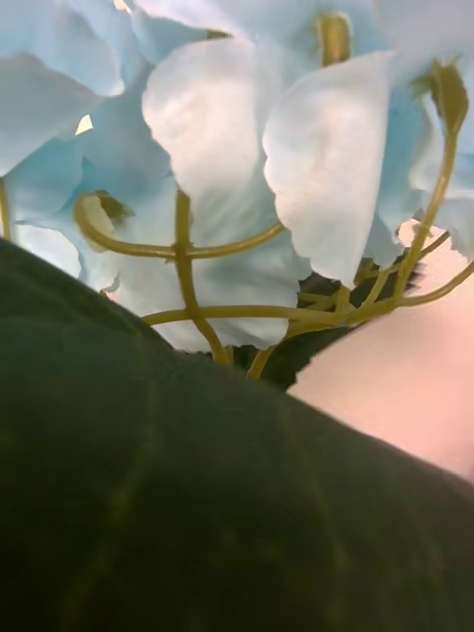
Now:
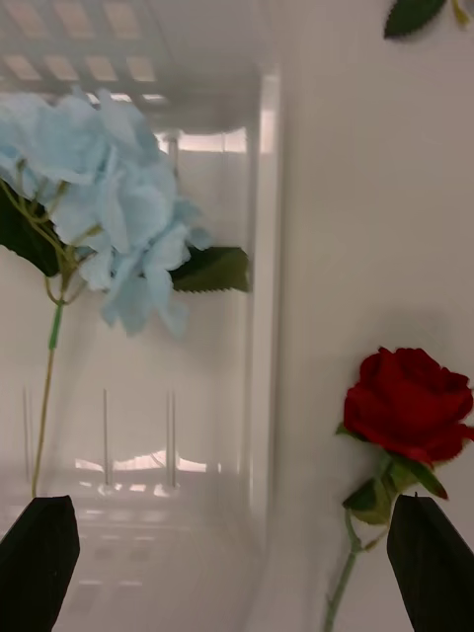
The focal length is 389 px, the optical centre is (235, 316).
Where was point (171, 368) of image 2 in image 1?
out of view
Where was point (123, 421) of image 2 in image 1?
out of view
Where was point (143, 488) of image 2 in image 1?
out of view
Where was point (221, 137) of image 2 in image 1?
out of view
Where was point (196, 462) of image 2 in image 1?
out of view
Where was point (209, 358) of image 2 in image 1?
out of view
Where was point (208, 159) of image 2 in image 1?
out of view
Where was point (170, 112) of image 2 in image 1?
out of view
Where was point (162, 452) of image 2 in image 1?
out of view
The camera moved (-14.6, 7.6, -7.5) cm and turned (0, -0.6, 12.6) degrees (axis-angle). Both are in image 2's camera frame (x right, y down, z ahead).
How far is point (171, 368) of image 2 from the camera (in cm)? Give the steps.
Match in image 1: out of view, so can't triangulate
Depth by eye ~ 28.5 cm
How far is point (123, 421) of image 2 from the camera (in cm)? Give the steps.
Match in image 1: out of view, so can't triangulate
Depth by eye ~ 28.8 cm
